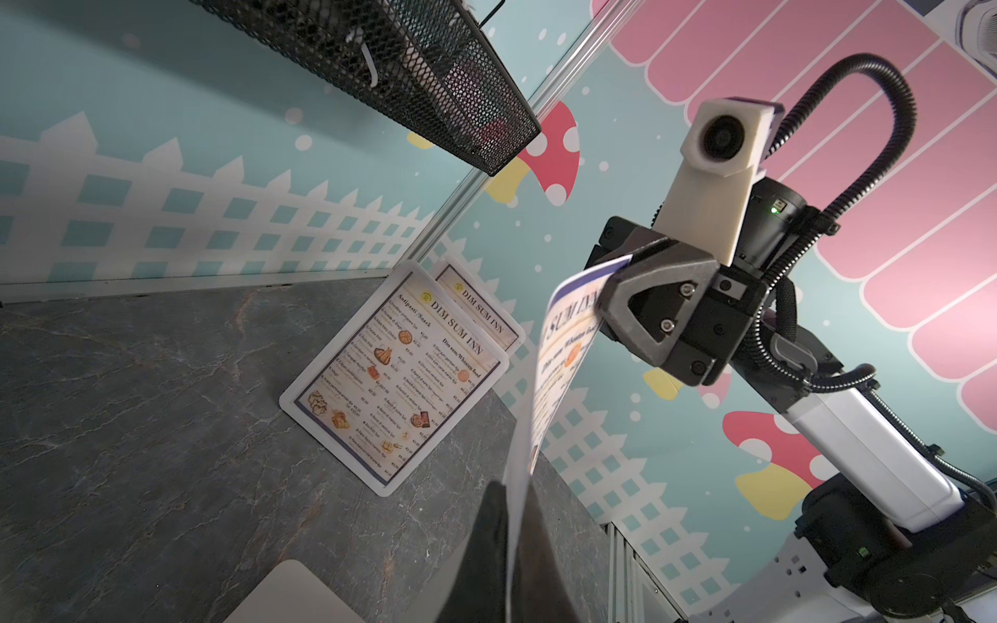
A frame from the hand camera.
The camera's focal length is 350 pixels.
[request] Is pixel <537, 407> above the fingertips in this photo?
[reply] Yes.
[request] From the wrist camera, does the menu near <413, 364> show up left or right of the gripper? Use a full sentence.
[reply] To bring the tool in line with the menu near <413, 364>, nudge it left.
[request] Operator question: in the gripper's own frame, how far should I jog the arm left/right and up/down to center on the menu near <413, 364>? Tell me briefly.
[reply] Go 10.4 cm to the left and 15.5 cm down.
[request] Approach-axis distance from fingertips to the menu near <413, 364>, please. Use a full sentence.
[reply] The menu near <413, 364> lies ahead of the gripper tips, along the gripper axis, by 26.9 cm.
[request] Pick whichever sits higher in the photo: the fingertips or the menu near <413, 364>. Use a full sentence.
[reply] The menu near <413, 364> is higher in the photo.
